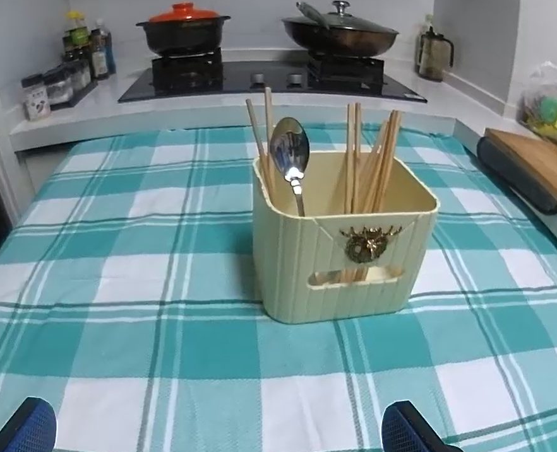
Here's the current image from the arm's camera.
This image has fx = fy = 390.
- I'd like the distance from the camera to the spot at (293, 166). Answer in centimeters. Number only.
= 39
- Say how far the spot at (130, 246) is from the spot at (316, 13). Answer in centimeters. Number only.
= 63
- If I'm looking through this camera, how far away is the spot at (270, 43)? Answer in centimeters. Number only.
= 126
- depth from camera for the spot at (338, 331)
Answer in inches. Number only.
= 15
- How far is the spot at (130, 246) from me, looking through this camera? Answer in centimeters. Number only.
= 47
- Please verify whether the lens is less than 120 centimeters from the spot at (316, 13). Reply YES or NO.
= YES
